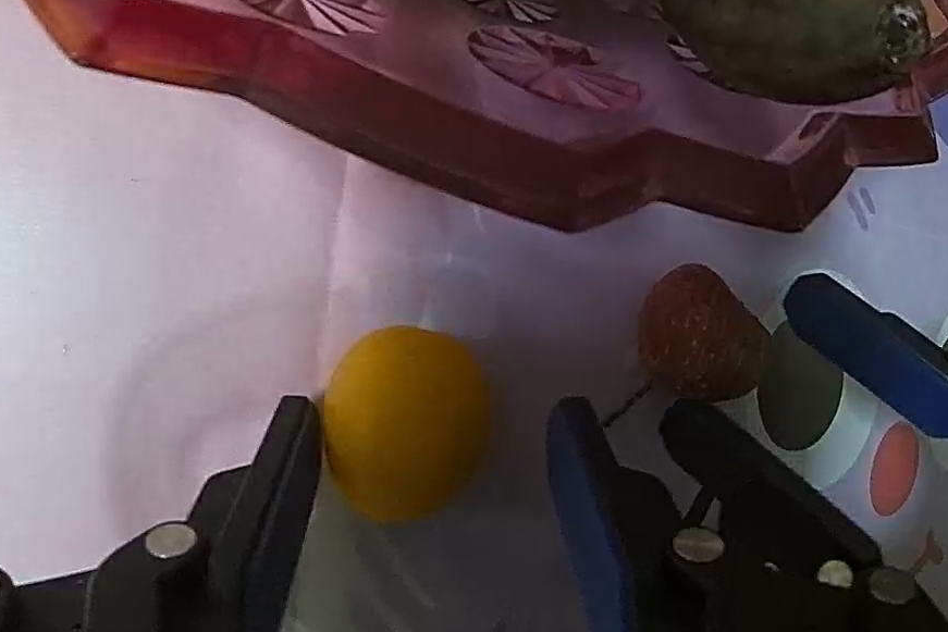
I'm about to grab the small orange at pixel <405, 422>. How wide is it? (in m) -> Somewhere near 0.030 m.
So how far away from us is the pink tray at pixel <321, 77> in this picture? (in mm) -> The pink tray at pixel <321, 77> sits about 68 mm away.
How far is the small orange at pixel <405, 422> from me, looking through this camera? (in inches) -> Roughly 4.4 in.
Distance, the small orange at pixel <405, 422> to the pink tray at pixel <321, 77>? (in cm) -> Approximately 6.4 cm.
